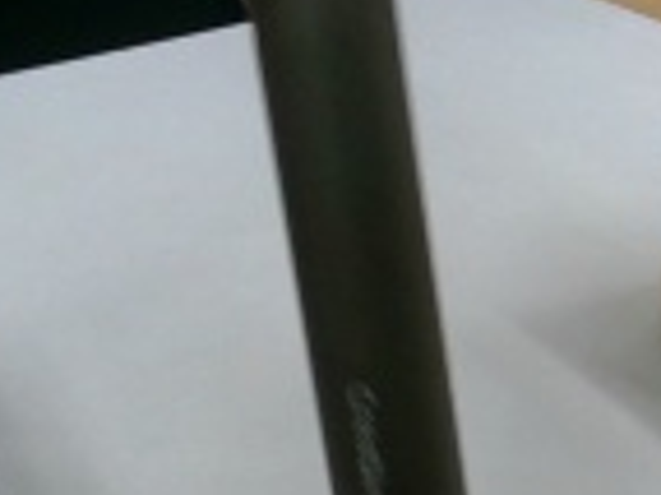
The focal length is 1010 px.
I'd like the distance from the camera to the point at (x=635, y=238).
35.5 cm
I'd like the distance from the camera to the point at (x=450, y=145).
43.3 cm
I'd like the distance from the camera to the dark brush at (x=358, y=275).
12.5 cm
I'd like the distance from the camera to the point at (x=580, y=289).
33.0 cm
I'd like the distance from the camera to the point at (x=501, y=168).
41.0 cm
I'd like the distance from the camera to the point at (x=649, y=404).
27.6 cm
